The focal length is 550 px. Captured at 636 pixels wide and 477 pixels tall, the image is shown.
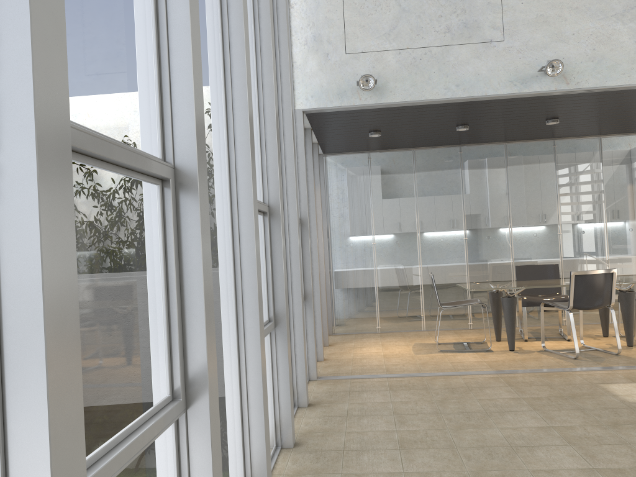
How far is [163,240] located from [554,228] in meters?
7.29

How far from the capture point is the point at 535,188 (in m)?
7.98

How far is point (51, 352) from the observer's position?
0.93 m

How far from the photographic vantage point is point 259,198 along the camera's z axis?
3559 millimetres

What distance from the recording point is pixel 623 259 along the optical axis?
7.88 m

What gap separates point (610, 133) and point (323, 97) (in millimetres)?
4691

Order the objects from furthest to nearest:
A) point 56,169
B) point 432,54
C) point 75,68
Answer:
1. point 432,54
2. point 75,68
3. point 56,169

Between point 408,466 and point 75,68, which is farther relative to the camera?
point 408,466

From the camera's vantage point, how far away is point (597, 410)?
4054 mm

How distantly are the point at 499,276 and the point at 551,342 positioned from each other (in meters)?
1.49

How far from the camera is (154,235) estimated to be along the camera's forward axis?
1733mm

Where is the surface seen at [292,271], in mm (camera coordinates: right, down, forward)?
(-208, 270, 4565)

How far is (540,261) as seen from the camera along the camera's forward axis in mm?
7961

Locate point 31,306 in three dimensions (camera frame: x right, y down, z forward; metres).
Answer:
(-0.48, 0.11, 0.92)

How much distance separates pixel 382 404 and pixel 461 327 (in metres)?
3.85

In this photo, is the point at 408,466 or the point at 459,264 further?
the point at 459,264

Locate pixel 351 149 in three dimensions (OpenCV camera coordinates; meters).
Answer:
(0.48, -1.28, 7.91)

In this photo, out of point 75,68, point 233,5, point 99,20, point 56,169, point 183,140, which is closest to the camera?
point 56,169

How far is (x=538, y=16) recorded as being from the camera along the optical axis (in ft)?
17.4

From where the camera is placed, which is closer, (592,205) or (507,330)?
(507,330)

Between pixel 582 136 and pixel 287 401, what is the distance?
634 centimetres

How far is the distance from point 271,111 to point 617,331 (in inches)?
177

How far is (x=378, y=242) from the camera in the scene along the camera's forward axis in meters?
8.14
